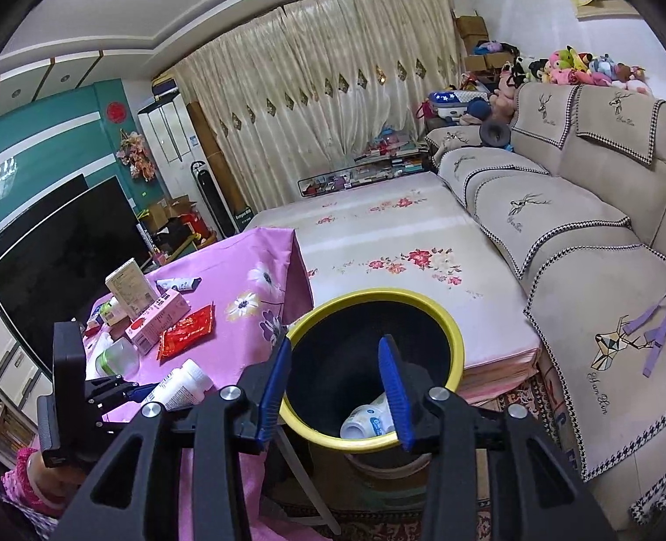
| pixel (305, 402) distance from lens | 33 cm |
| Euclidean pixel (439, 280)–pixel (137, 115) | 306 cm |
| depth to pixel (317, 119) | 247 cm |
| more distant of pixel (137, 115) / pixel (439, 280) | pixel (137, 115) |
